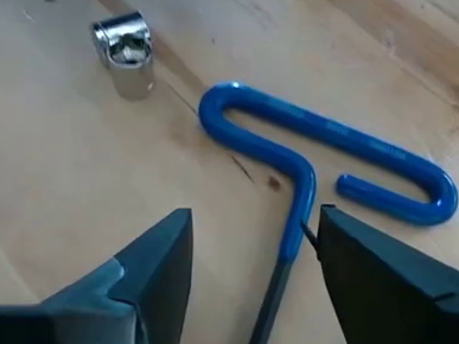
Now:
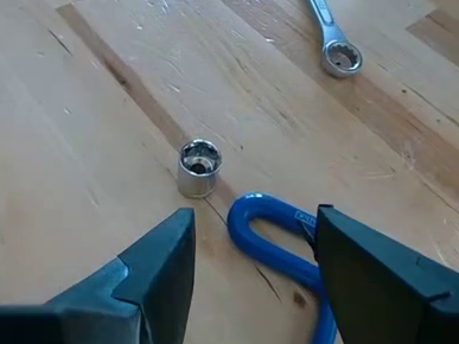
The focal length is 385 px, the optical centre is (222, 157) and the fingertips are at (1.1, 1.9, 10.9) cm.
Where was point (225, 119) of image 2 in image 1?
[196, 13]
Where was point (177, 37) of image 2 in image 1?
out of view
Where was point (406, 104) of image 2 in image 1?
out of view
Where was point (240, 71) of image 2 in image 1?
out of view
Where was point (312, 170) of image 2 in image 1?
[287, 60]
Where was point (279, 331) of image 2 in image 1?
[253, 211]
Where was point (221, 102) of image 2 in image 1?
out of view
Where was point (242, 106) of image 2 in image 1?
out of view
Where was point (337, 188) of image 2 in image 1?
[312, 76]
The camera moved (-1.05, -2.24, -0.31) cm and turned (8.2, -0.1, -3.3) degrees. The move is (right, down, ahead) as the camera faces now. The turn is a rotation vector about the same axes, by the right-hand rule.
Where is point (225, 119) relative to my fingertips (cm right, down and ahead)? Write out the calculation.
In image 1: (196, 13)
Lens distortion: small
Without the rotation = (196, 13) rotated by (-8.2, 0.1, 3.3) degrees = (204, 72)
Parallax in y = 72 - 119 = -47 px
Pixels from centre = 72 - 157 = -85 px
Depth = (focal length * move down - pixels from centre * move ahead) / parallax = (385 * (-2.24) - (-85) * (-0.31)) / (-47) = (-862.4 - 26.35) / (-47) = -888.75 / (-47) = 18.9 cm
Right of the camera = (x - centre x) * depth / focal length = (225 - 222) * 18.9 / 385 = 0.1 cm
Down from the camera = (y - centre y) * depth / focal length = (119 - 157) * 18.9 / 385 = -1.9 cm
Offset = (right, down, depth) - fingertips = (0.1, -1.9, 18.9) - (1.1, 1.9, 10.9) = (-1.0, -3.8, 8.0) cm
Between the fingers? no
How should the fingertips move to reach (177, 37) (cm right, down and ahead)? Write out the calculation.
In image 1: out of view, so can't triangulate
Depth ≈ 21.4 cm
Right of the camera = (x - centre x) * depth / focal length = (177 - 222) * 21.4 / 385 = -2.5 cm
Down from the camera = (y - centre y) * depth / focal length = (37 - 157) * 21.4 / 385 = -6.7 cm
Offset = (right, down, depth) - fingertips = (-2.5, -6.7, 21.4) - (1.1, 1.9, 10.9) = (-3.6, -8.6, 10.5) cm
Between the fingers? no
